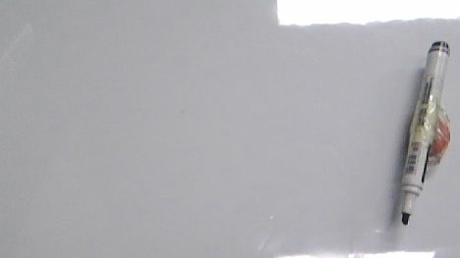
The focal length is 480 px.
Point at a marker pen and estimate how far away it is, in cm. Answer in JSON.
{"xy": [428, 109], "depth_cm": 34.2}
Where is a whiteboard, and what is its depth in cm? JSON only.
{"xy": [163, 131], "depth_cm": 34.9}
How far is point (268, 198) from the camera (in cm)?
34.3
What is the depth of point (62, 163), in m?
0.340
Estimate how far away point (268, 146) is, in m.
0.352
